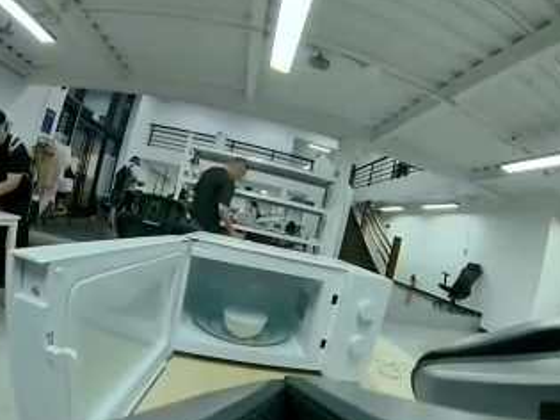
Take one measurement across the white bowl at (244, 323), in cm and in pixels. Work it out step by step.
Real size ≈ 9.7 cm
Opposite edges: (223, 319), (264, 328)
Apparent size = √((264 - 223)² + (328 - 319)²) = 42 px
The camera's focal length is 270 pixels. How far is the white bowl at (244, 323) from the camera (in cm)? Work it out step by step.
Depth = focal length · real size / apparent size = 270 · 9.7 / 42 = 62.4 cm
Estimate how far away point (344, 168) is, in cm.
380.1
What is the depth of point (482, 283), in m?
4.554
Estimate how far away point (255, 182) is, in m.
3.890
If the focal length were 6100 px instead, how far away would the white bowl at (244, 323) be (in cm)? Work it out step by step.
Depth = focal length · real size / apparent size = 6100 · 9.7 / 42 = 1408.8 cm
